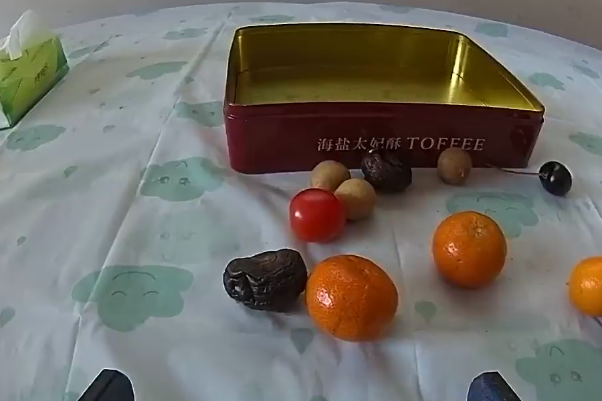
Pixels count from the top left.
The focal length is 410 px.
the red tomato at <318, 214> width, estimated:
1.2 inches
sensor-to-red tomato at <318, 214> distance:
8.5 inches
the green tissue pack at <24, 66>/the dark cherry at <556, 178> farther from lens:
the green tissue pack
